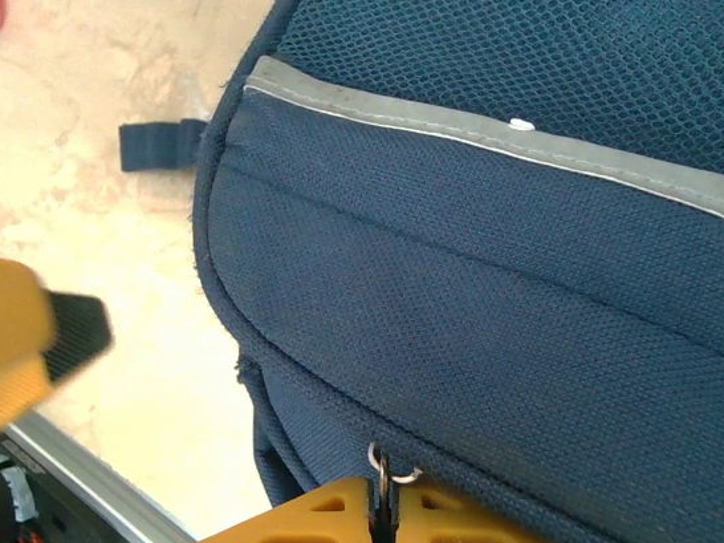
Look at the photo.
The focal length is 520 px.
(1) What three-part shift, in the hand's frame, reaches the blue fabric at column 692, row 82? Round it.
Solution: The move is 5 centimeters right, 7 centimeters up and 2 centimeters forward.
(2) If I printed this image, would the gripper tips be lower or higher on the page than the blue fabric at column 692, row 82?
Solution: The gripper tips are lower in the image.
